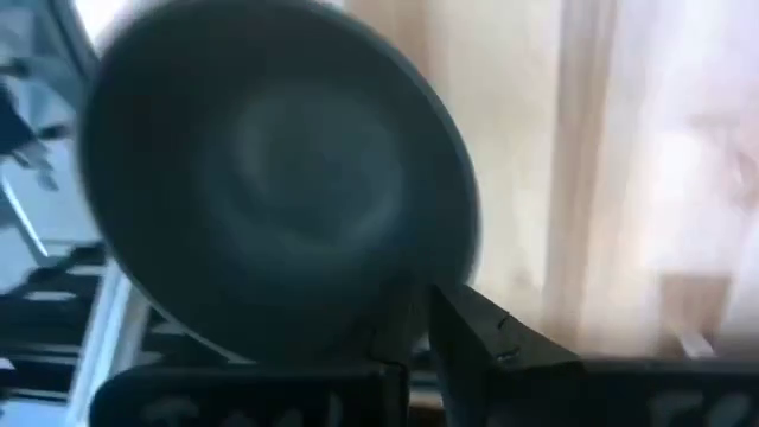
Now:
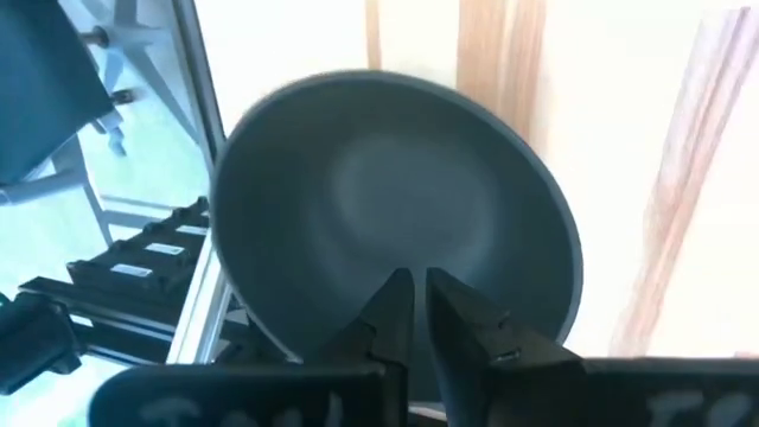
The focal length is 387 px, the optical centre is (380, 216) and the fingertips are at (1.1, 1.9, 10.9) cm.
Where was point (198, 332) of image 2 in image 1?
[112, 349]
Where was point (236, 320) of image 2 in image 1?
[162, 332]
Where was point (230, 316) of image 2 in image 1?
[155, 329]
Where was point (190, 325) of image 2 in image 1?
[102, 346]
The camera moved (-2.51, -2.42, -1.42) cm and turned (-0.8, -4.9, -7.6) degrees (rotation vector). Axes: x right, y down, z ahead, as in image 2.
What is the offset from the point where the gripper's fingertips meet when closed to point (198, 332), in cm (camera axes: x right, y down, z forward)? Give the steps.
Same point in image 1: (112, 349)
Lens distortion: small
With the camera's turn undone = (112, 349) rotated by (0.8, 4.9, 7.6) degrees = (146, 304)
Disparity in x = 146 - 198 = -52 px
Pixels from centre = 146 - 380 = -234 px
Depth = (focal length * move right - pixels from centre * move ahead) / disparity = (387 * (-2.51) - (-234) * (-1.42)) / (-52) = (-971.37 - 332.28) / (-52) = -1303.65 / (-52) = 25.1 cm
Right of the camera ~ -11.9 cm
Down from the camera ~ 7.6 cm
Offset = (right, down, depth) - fingertips = (-11.9, 7.6, 25.1) - (1.1, 1.9, 10.9) = (-13.0, 5.7, 14.2) cm
Between the fingers? no
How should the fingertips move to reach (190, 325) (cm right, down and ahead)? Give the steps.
Same point in image 1: (102, 346)
Lens distortion: small
With the camera's turn undone = (102, 346) rotated by (0.8, 4.9, 7.6) degrees = (137, 299)
Disparity in x = 137 - 190 = -53 px
Pixels from centre = 137 - 380 = -243 px
Depth = (focal length * move right - pixels from centre * move ahead) / disparity = (387 * (-2.51) - (-243) * (-1.42)) / (-53) = (-971.37 - 345.06) / (-53) = -1316.43 / (-53) = 24.8 cm
Right of the camera ~ -12.4 cm
Down from the camera ~ 7.1 cm
Offset = (right, down, depth) - fingertips = (-12.4, 7.1, 24.8) - (1.1, 1.9, 10.9) = (-13.5, 5.2, 13.9) cm
Between the fingers? no
